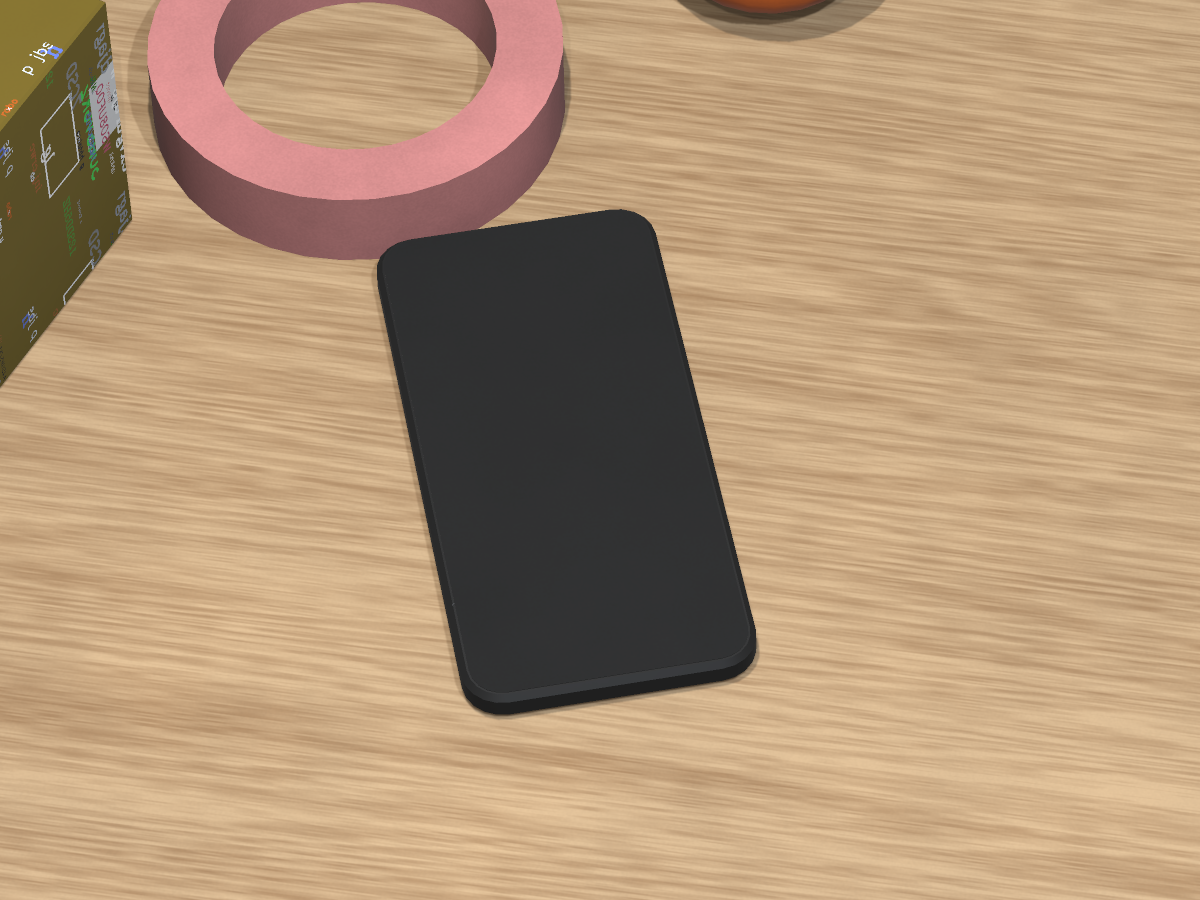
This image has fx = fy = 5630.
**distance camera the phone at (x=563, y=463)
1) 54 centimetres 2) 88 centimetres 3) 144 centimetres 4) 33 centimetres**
3

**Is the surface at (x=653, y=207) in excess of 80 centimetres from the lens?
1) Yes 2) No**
1

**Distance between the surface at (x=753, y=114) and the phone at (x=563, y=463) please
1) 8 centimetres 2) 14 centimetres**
2

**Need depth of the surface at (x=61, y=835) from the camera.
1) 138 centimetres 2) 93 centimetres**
1

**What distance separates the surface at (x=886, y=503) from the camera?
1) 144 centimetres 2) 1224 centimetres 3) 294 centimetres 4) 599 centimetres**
1

